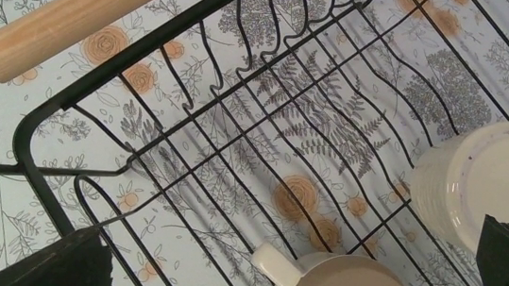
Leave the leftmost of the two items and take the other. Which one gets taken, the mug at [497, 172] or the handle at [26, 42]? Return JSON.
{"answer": "the mug"}
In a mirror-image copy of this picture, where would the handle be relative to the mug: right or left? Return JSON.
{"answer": "right"}
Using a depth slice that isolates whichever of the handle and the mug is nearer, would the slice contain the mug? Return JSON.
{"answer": "no"}
